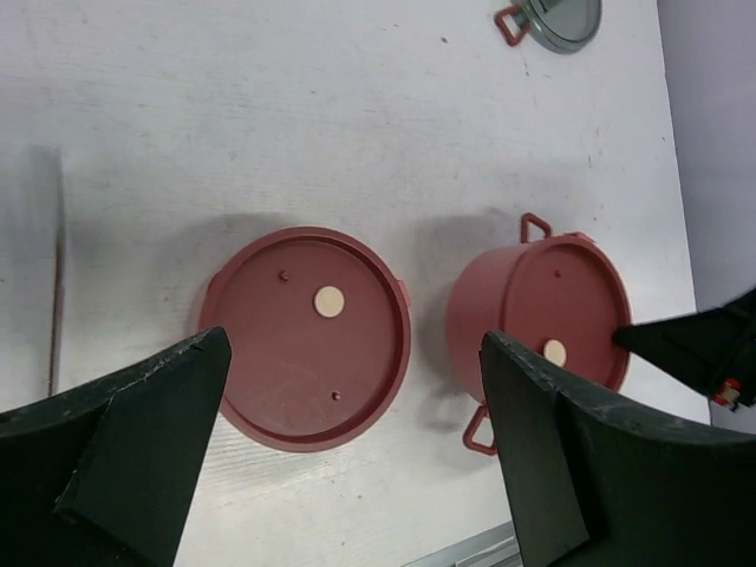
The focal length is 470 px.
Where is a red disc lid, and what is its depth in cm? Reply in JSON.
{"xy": [311, 307], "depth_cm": 30.9}
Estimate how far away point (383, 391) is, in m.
0.33
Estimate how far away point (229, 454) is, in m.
0.34
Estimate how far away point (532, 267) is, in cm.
34.7
